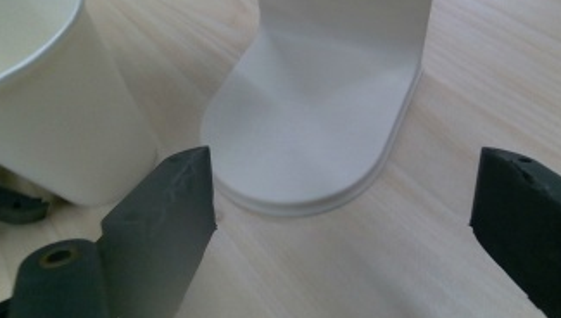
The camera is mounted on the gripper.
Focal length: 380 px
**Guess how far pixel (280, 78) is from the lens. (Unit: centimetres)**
21.9 cm or so.

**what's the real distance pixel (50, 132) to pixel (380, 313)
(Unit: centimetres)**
Looks like 14.7 cm.

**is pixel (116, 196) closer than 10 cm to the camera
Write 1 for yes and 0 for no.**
0

